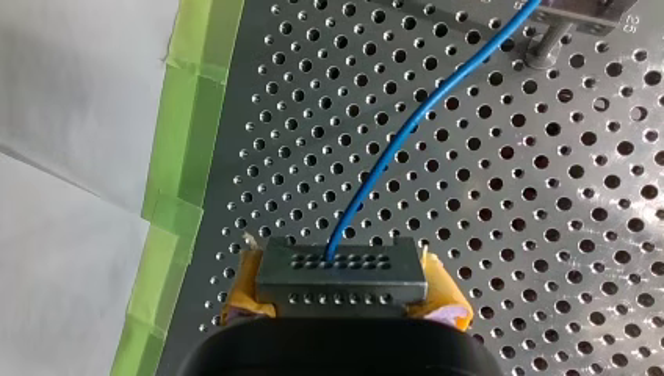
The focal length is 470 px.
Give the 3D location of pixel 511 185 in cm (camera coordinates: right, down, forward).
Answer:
(10.9, -1.0, 29.0)

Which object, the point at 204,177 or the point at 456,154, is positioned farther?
the point at 204,177

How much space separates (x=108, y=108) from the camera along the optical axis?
1.209 ft

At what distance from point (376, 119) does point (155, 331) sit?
245 millimetres

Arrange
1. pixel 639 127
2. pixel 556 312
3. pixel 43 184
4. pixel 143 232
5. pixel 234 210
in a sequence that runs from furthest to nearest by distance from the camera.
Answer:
pixel 43 184 → pixel 143 232 → pixel 234 210 → pixel 556 312 → pixel 639 127

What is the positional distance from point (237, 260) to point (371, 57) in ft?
0.57

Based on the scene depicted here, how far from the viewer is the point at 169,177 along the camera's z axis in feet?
1.18

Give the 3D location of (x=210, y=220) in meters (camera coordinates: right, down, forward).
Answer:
(-0.093, 0.014, 0.354)

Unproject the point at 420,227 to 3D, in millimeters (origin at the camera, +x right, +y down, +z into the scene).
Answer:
(57, 17, 310)

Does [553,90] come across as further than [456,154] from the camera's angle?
No

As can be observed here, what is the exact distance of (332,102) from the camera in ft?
1.03

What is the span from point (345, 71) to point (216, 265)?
6.77 inches

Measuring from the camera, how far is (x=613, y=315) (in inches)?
11.15

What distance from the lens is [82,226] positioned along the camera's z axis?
0.40 m

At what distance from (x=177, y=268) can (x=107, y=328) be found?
0.09 m

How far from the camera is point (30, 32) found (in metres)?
0.38

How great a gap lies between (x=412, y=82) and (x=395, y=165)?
0.05 m

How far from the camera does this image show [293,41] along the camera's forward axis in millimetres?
318

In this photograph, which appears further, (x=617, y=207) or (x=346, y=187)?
(x=346, y=187)

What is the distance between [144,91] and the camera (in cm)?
35.7

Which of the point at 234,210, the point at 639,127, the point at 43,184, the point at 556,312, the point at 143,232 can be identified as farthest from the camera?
the point at 43,184

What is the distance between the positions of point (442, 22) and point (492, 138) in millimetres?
77

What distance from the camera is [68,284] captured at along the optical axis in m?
0.41
